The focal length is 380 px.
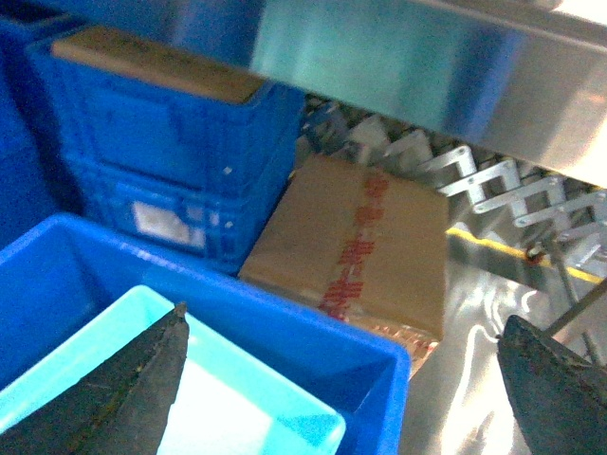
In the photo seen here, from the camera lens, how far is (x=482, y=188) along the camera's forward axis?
955mm

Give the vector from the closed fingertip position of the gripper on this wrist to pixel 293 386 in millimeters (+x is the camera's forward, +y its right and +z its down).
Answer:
(336, -28, 151)

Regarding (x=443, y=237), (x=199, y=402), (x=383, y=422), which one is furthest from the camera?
(x=443, y=237)

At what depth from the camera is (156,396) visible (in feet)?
0.27

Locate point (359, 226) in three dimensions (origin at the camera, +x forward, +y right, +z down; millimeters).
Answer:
(812, 106, -21)

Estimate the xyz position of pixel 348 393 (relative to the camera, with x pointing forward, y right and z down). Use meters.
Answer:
(0.485, 0.049, 0.202)

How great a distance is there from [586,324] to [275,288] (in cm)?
66.9

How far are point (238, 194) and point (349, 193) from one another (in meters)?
0.36

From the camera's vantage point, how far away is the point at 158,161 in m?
0.57

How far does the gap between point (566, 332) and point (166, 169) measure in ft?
2.93

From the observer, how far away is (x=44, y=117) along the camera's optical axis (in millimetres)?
592

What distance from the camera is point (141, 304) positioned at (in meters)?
0.50

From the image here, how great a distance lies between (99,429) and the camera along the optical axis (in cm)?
6.4

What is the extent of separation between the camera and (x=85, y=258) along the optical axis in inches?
20.04

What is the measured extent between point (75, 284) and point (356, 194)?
23.04 inches

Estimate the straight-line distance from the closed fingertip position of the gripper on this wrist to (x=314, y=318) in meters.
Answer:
0.34

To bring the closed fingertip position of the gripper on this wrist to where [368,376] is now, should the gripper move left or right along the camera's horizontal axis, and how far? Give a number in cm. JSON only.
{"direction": "right", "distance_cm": 6.0}

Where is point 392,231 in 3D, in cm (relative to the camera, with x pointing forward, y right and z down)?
(81.7, 17.6, -0.9)

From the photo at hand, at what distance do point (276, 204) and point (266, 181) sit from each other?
0.475 ft

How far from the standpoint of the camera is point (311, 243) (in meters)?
0.75

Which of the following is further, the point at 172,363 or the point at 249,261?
the point at 249,261

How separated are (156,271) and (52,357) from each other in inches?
5.50

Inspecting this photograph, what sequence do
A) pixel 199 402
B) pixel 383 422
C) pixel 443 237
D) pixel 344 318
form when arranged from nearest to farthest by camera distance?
pixel 383 422 → pixel 199 402 → pixel 344 318 → pixel 443 237

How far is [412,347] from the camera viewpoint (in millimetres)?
679

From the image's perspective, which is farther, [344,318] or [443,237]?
[443,237]

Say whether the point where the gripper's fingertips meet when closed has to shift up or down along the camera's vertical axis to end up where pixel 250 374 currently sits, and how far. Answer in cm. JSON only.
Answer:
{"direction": "down", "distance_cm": 14.9}

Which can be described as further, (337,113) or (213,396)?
(337,113)
